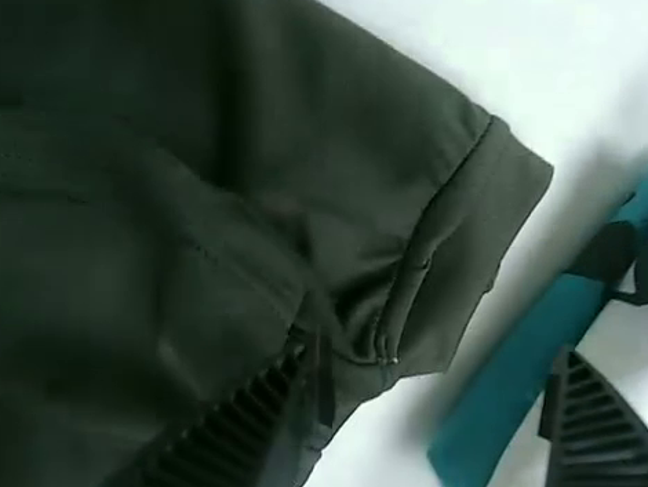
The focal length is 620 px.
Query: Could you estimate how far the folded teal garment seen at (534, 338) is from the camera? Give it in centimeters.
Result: The camera is 19.0 cm from the folded teal garment seen at (534, 338).
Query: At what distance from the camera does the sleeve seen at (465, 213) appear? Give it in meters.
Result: Looks like 0.187 m.
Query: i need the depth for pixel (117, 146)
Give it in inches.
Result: That's 6.9 in.
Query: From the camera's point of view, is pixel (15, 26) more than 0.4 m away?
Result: No
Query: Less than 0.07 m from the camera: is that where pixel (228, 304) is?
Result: No
